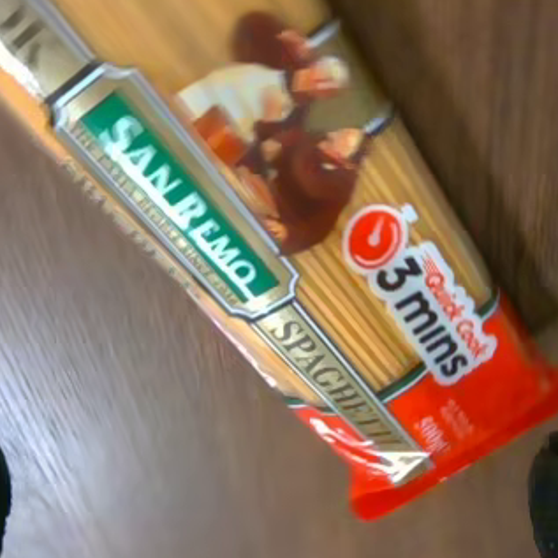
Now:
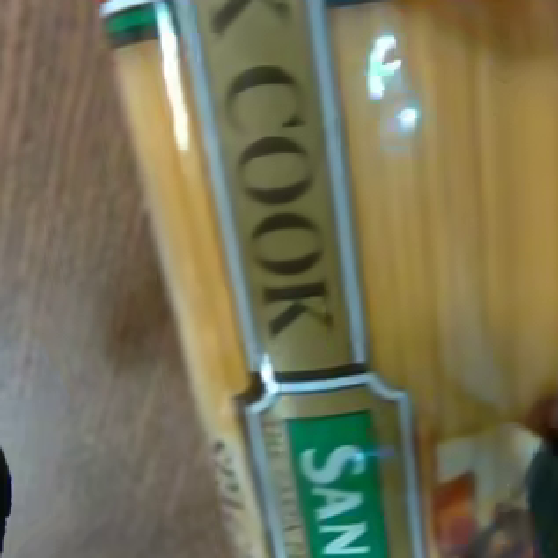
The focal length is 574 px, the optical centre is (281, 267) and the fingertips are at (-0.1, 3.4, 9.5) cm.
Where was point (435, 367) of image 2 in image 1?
[145, 41]
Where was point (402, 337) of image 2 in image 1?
[111, 30]
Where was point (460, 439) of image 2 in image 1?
[191, 86]
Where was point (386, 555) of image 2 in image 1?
[192, 179]
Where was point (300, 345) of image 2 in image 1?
[52, 68]
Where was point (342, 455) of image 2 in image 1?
[122, 125]
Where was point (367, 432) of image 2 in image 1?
[126, 103]
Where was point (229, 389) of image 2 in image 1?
[40, 122]
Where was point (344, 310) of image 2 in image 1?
[61, 32]
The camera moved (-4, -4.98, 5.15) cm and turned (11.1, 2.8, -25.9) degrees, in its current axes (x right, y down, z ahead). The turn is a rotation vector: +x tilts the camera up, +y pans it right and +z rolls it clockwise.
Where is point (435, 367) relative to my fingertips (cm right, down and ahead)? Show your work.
In image 1: (145, 41)
Lens distortion: small
Without the rotation = (145, 41) rotated by (-11.1, -2.8, 25.9) degrees = (208, 117)
Shift in y = 117 - 367 = -250 px
Pixels from centre = 117 - 267 = -150 px
Depth = (focal length * move down - pixels from centre * move ahead) / shift = (574 * (-4.98) - (-150) * 5.15) / (-250) = (-2858.52 - (-772.5)) / (-250) = -2086.02 / (-250) = 8.3 cm
Right of the camera = (x - centre x) * depth / focal length = (435 - 281) * 8.3 / 574 = 2.2 cm
Down from the camera = (y - centre y) * depth / focal length = (367 - 267) * 8.3 / 574 = 1.4 cm
From the fingertips = (right, down, depth) - fingertips = (2.2, 1.4, 8.3) - (-0.1, 3.4, 9.5) = (2.3, -2.0, -1.2) cm
Would the fingertips close on that exact spot? no
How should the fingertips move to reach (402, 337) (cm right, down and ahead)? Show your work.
In image 1: (111, 30)
Lens distortion: small
Without the rotation = (111, 30) rotated by (-11.1, -2.8, 25.9) degrees = (184, 94)
Shift in y = 94 - 337 = -243 px
Pixels from centre = 94 - 267 = -173 px
Depth = (focal length * move down - pixels from centre * move ahead) / shift = (574 * (-4.98) - (-173) * 5.15) / (-243) = (-2858.52 - (-890.95)) / (-243) = -1967.57 / (-243) = 8.1 cm
Right of the camera = (x - centre x) * depth / focal length = (402 - 281) * 8.1 / 574 = 1.7 cm
Down from the camera = (y - centre y) * depth / focal length = (337 - 267) * 8.1 / 574 = 1.0 cm
From the fingertips = (right, down, depth) - fingertips = (1.7, 1.0, 8.1) - (-0.1, 3.4, 9.5) = (1.8, -2.4, -1.4) cm
Would the fingertips close on that exact spot? no
